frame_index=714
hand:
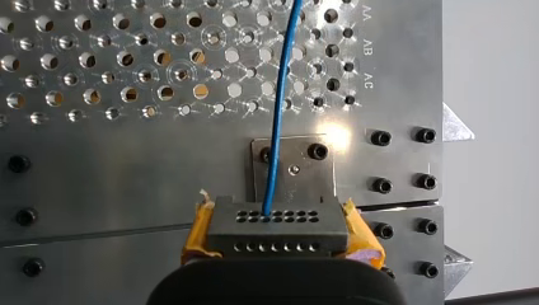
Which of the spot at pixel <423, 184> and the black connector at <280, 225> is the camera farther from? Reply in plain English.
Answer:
The spot at pixel <423, 184> is more distant.
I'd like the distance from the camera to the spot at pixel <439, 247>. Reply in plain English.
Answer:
Roughly 0.256 m from the viewpoint.
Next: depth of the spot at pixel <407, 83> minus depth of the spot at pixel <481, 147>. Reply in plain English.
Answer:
I'd say -0.053 m.
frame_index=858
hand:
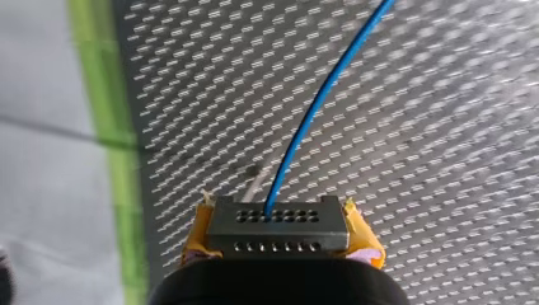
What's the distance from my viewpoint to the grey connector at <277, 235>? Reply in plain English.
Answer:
0.112 m, roughly.
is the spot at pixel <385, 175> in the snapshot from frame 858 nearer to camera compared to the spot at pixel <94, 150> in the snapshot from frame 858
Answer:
Yes.
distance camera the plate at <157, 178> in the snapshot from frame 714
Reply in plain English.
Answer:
About 0.226 m from the camera.
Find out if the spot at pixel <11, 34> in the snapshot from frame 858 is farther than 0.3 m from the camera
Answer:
Yes.
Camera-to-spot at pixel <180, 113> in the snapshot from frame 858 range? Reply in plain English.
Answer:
Its depth is about 0.406 m.
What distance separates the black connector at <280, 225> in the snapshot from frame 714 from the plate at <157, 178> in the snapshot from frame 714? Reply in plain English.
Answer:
Roughly 0.133 m.
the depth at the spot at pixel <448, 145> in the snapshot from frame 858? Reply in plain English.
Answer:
About 0.343 m from the camera.
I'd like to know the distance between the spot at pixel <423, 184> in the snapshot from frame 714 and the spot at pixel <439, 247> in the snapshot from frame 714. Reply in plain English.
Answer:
Close to 0.045 m.
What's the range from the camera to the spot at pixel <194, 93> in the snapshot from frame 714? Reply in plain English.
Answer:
Estimated at 0.223 m.
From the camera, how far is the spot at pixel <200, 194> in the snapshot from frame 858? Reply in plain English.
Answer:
The camera is 0.450 m from the spot at pixel <200, 194> in the snapshot from frame 858.
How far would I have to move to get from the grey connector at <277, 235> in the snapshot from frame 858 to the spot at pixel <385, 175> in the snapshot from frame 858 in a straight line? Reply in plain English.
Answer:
~0.283 m
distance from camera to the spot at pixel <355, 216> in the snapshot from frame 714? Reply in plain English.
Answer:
It's roughly 0.123 m from the lens.
